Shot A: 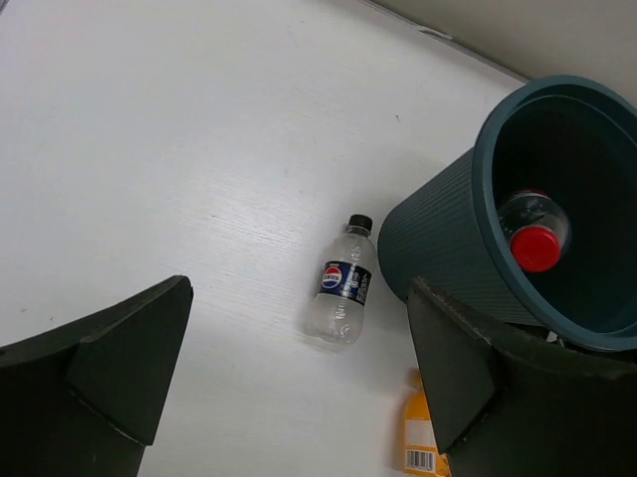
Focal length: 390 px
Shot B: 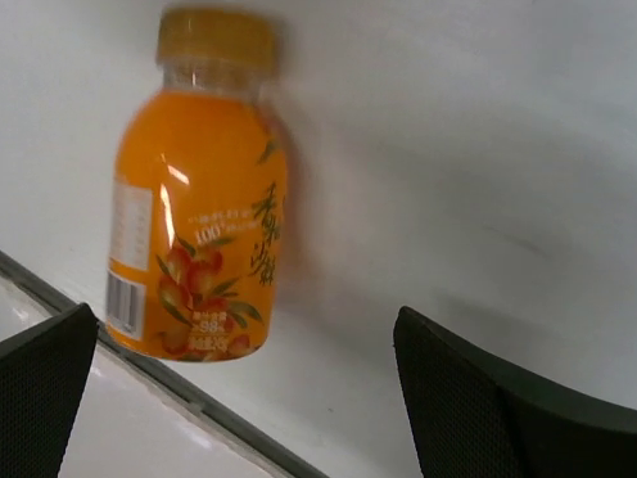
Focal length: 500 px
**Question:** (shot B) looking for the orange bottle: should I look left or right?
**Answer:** Left

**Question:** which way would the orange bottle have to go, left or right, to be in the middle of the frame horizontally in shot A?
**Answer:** Left

